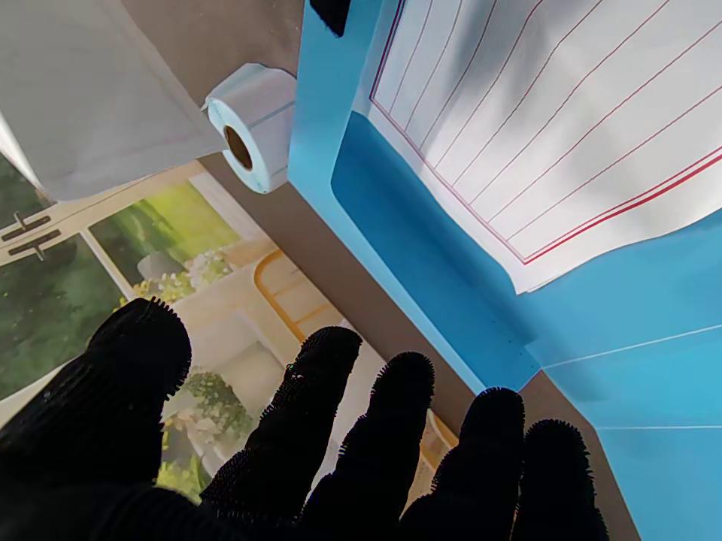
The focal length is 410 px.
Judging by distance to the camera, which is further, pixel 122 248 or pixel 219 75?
pixel 122 248

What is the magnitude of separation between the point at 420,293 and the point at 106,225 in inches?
20.46

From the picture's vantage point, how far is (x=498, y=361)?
29.2 centimetres

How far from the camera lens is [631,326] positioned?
235 millimetres

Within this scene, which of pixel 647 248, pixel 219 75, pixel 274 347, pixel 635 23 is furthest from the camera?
pixel 274 347

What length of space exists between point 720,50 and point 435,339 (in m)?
0.190

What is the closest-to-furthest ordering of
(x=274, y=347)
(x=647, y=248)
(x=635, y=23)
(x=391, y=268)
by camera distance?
(x=635, y=23), (x=647, y=248), (x=391, y=268), (x=274, y=347)

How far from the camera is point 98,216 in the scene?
585 millimetres

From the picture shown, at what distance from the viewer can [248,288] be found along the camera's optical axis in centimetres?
55.7

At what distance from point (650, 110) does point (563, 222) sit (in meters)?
0.067

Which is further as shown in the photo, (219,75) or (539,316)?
(219,75)

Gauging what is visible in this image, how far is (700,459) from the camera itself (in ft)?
0.820

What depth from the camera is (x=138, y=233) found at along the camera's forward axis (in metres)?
0.578

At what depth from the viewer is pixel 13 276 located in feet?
1.670

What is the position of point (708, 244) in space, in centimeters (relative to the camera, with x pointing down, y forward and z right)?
(-1.0, 18.5, 14.4)

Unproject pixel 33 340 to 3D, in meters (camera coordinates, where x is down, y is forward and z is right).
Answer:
(0.086, 0.463, -0.402)

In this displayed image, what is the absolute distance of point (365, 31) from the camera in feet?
0.574

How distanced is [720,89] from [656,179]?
37mm

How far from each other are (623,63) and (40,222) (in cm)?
69.5

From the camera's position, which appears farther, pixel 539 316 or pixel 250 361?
pixel 250 361

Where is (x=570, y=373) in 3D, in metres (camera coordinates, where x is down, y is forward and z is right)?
(0.071, 0.294, 0.142)

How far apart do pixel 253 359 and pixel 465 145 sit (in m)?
0.367

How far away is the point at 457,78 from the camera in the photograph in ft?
0.729
